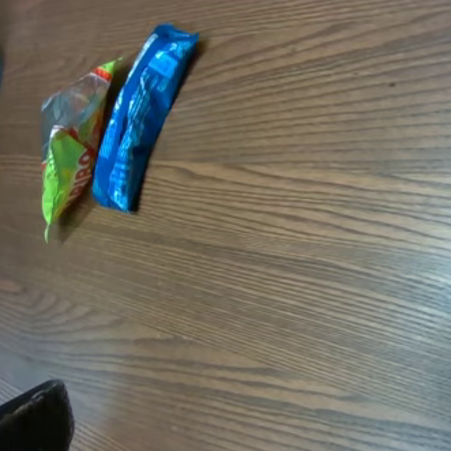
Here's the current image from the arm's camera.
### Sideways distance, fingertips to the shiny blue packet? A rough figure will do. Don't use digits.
Left thirteen centimetres.

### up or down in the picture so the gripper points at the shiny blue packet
Up.

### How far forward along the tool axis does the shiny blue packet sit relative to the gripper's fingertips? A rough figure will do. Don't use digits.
Thirty-seven centimetres.

